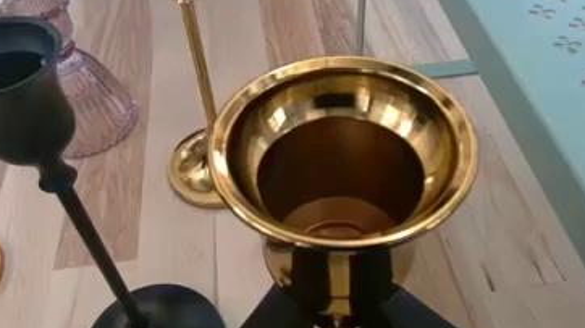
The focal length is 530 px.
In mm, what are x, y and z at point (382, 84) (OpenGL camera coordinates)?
(16, 14, -94)

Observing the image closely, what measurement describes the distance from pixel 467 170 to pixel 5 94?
100 mm

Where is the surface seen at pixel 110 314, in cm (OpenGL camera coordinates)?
(-8.9, -7.3, -25.0)

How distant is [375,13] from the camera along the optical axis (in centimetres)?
43.8

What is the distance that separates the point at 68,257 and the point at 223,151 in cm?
24.0

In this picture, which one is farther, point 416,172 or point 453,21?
point 453,21

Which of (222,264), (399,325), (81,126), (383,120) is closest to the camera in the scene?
(399,325)

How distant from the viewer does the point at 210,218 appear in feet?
0.99

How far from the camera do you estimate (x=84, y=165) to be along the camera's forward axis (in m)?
0.34

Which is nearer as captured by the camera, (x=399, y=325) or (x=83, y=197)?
(x=399, y=325)

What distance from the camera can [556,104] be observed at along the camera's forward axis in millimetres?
125

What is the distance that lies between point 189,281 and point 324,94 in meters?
0.20

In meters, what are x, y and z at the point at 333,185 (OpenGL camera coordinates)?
(0.008, -0.004, -0.103)

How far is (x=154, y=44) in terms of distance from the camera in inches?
16.75

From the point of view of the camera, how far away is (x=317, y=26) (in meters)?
0.43

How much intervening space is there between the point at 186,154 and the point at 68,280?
101mm

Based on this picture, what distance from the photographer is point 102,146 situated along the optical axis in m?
0.35

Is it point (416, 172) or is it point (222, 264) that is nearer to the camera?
point (416, 172)

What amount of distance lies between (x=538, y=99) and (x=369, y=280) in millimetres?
75

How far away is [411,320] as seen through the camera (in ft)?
0.25

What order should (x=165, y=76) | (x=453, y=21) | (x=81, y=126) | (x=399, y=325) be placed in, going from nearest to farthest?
(x=399, y=325) → (x=453, y=21) → (x=81, y=126) → (x=165, y=76)

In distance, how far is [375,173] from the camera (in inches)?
3.91

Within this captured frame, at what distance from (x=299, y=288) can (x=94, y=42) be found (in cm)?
40.4
